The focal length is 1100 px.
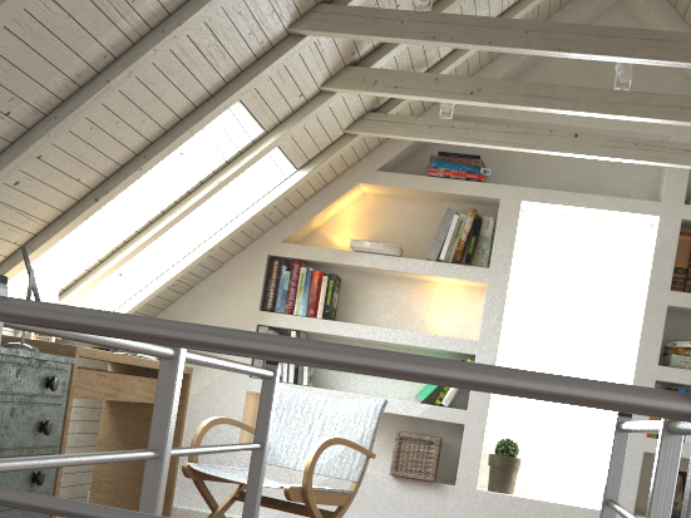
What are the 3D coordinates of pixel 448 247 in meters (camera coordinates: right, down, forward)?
(0.47, -0.04, 5.14)

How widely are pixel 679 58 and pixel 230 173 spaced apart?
5.41 ft

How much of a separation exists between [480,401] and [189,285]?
1.47 meters

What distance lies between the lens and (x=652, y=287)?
196 inches

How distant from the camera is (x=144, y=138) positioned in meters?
3.57

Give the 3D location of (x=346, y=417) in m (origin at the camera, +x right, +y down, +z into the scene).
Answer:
(0.01, 0.60, 4.18)

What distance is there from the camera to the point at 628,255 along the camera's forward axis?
209 inches

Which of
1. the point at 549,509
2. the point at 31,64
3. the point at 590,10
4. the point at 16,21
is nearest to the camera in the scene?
the point at 16,21

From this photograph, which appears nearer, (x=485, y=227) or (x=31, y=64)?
(x=31, y=64)

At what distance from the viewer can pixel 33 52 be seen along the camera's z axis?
9.05 feet

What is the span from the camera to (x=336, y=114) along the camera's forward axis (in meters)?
4.53

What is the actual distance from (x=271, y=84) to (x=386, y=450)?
6.87 ft

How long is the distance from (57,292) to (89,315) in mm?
3307

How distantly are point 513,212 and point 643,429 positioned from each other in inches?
126

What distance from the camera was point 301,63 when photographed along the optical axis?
12.7 ft

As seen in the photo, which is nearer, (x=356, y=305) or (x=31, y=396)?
(x=31, y=396)

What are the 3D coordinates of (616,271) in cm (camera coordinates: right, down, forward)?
(129, 7, 538)

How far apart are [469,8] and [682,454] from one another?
6.91ft

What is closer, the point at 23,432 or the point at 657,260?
the point at 23,432

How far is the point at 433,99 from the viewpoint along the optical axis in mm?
4110

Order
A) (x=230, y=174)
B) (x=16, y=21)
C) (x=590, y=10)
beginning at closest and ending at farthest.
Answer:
(x=16, y=21), (x=230, y=174), (x=590, y=10)

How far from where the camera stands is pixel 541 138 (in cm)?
462

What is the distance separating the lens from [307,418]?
4269mm
